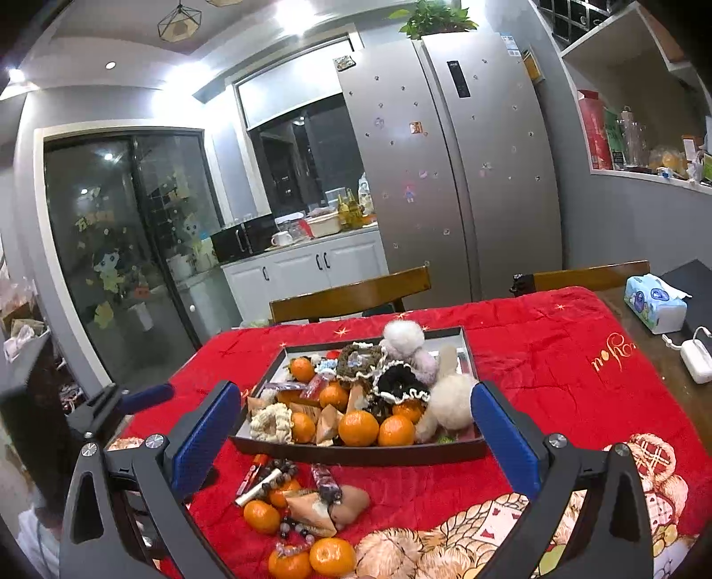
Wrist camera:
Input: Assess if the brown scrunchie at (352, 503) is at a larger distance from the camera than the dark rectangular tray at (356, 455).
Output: no
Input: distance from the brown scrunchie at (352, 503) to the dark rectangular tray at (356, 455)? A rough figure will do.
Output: About 6 centimetres.
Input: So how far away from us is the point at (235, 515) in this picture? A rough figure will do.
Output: Around 22 centimetres.
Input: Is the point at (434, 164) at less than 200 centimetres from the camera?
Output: yes
